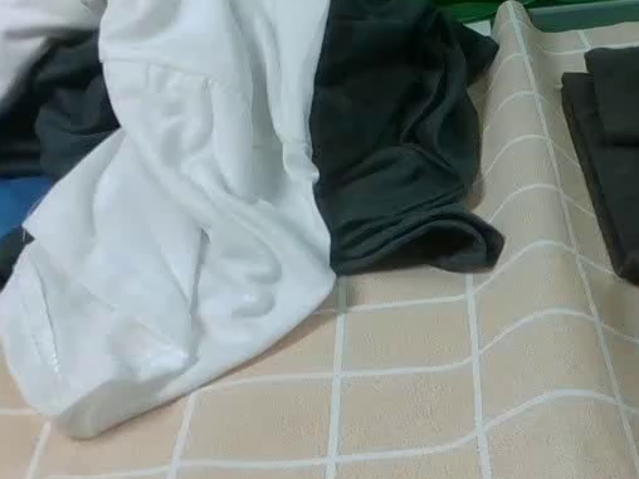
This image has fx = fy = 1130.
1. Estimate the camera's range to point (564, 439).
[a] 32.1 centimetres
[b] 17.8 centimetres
a
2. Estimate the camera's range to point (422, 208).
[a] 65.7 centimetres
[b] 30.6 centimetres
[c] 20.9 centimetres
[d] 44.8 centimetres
d
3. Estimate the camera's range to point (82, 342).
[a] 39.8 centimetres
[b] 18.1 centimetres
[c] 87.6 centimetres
a
